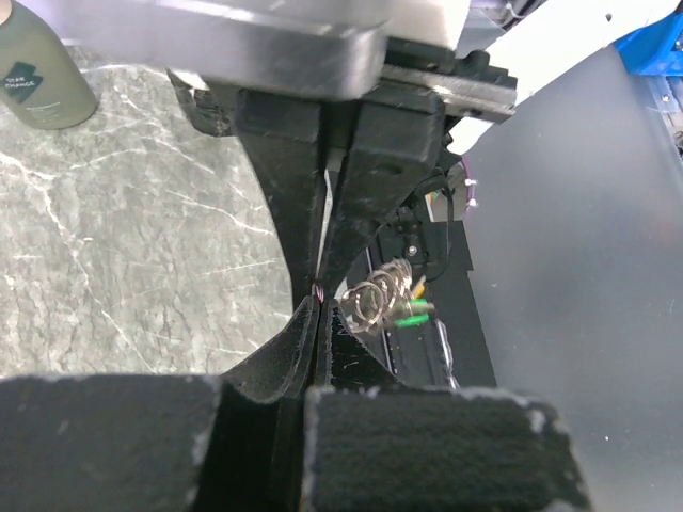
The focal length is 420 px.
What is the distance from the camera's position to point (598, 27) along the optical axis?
313 millimetres

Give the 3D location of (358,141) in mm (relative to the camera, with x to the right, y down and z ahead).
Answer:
(4, -28, 99)

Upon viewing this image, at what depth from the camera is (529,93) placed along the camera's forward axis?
1.158 feet

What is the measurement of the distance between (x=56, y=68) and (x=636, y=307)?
727 mm

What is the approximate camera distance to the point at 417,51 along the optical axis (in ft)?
0.319

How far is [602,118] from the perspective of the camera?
62.0 cm

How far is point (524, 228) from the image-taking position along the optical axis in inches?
21.35

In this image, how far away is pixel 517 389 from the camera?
18.91 inches

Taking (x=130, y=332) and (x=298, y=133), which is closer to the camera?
(x=298, y=133)

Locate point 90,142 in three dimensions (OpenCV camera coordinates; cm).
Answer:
(-29.4, -13.7, 48.6)

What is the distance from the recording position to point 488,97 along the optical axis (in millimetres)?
104

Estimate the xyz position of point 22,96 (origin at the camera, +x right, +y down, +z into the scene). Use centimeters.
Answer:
(-32.4, -16.6, 42.2)

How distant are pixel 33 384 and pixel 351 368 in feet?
0.195

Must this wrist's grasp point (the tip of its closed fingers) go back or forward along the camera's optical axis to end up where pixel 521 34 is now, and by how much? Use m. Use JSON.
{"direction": "forward", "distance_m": 0.184}

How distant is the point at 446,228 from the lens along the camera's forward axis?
0.514 meters

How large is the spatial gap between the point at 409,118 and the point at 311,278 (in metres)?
0.081

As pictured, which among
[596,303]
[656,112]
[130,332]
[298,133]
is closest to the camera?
[298,133]

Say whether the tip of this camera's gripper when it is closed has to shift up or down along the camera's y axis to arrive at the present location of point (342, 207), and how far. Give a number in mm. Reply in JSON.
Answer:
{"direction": "up", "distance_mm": 34}

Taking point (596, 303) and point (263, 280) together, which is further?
point (596, 303)

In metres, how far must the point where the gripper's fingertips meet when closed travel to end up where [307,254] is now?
0.020

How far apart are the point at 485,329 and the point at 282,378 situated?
458 millimetres

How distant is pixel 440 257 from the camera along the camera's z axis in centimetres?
50.1

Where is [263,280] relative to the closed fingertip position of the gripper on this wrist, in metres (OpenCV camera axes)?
(-0.081, 0.006, 0.323)

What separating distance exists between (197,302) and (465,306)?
1.008ft

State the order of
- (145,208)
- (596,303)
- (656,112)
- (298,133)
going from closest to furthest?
(298,133)
(145,208)
(596,303)
(656,112)

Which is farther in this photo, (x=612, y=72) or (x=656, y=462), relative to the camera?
(x=612, y=72)
